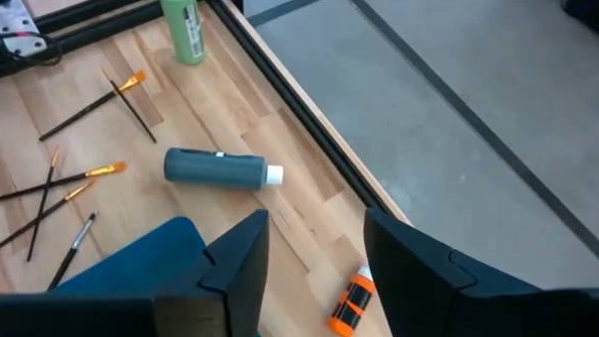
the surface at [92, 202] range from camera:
0.456 metres
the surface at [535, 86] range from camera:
1.845 metres
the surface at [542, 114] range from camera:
1.770 metres
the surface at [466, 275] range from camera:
0.065 metres
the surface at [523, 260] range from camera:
1.423 metres
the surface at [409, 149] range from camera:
1.580 metres
